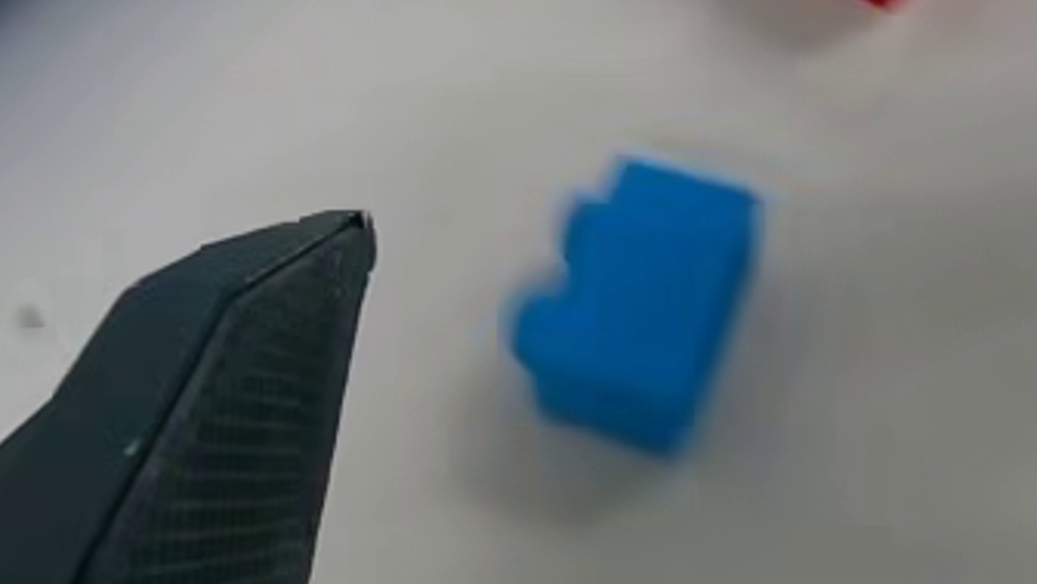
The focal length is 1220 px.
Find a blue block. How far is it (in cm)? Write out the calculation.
Pixel: (621, 347)
Endpoints: (586, 427), (678, 171)
Size in the image = √((678 - 586)² + (427 - 171)²) = 272 px
Real size ≈ 3.5 cm
Distance from the camera = focal length · real size / size in the image = 1220 · 3.5 / 272 = 15.7 cm
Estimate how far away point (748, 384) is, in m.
0.159
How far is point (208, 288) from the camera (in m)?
0.077
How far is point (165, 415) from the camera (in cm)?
6.6
